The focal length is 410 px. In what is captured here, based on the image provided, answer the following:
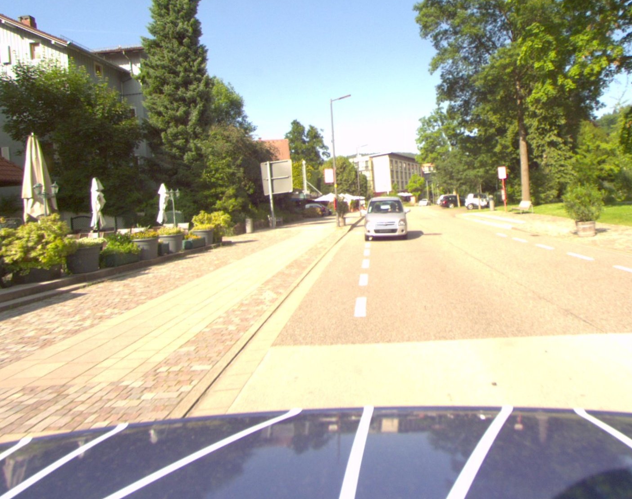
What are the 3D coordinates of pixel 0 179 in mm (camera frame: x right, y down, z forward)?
(-12648, -2996, 18434)

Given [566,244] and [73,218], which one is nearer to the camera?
[566,244]

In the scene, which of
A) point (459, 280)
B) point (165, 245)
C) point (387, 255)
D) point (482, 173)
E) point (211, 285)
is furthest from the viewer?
point (482, 173)

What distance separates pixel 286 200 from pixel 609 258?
30.0 meters

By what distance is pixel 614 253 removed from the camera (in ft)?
31.8

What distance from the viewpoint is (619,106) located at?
133 ft

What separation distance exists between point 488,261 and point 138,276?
8897 mm

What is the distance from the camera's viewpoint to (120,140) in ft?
72.0

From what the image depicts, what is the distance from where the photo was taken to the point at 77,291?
957cm

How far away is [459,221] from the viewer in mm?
24689

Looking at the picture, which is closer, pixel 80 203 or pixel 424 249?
pixel 424 249

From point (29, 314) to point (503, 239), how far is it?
13240mm

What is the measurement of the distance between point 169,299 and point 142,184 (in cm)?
1692

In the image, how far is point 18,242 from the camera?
903 cm

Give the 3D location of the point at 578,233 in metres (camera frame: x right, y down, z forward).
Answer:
(8.64, -0.50, 12.43)

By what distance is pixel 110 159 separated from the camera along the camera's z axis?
73.1ft

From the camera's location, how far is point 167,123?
2360 cm

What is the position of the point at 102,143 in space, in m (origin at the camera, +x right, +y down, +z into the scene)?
(-10.41, -5.40, 21.61)

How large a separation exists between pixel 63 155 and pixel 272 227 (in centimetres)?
1183

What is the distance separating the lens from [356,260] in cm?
1134

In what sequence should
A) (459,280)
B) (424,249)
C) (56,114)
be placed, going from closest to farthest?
(459,280) < (424,249) < (56,114)

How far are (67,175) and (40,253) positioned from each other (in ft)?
50.6

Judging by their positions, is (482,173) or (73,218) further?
(482,173)
